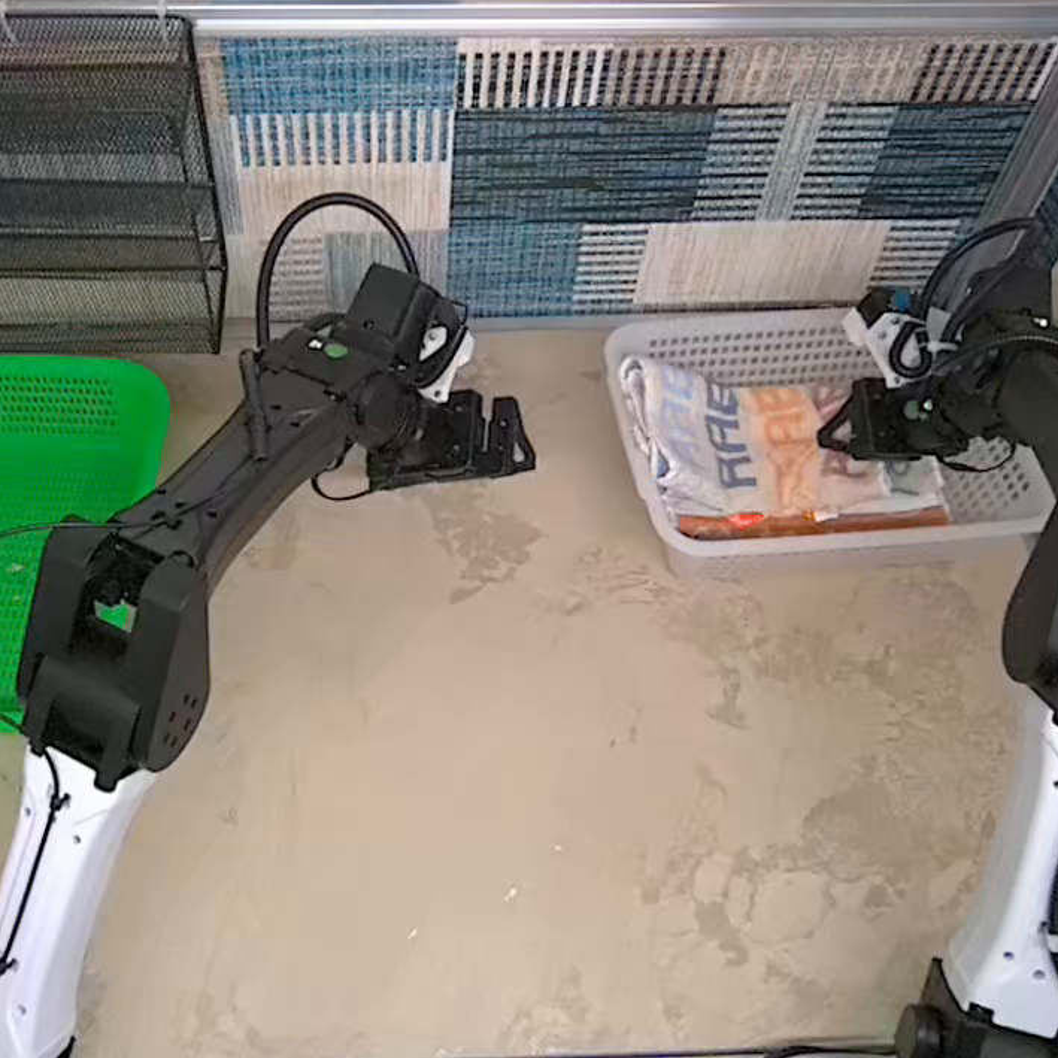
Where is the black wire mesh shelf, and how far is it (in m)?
(97, 223), 1.156 m
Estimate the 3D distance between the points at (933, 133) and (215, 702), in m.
0.862
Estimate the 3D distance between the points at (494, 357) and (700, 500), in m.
0.301
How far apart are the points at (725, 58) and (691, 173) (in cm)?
13.0
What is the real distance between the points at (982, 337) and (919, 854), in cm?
40.0
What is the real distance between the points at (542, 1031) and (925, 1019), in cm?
25.2
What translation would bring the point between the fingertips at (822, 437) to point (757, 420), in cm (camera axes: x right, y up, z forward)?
-5.7, 1.7, 1.1
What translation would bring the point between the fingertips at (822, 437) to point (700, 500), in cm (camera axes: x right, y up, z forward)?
-12.5, -5.5, -4.5
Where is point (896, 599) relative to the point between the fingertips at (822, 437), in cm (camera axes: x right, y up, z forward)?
5.7, -14.5, -2.1
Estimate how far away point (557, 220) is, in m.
1.176
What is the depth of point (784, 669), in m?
0.972
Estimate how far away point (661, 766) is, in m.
0.924
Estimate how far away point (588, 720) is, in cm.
94.7
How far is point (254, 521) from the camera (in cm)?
68.2
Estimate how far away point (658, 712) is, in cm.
94.7
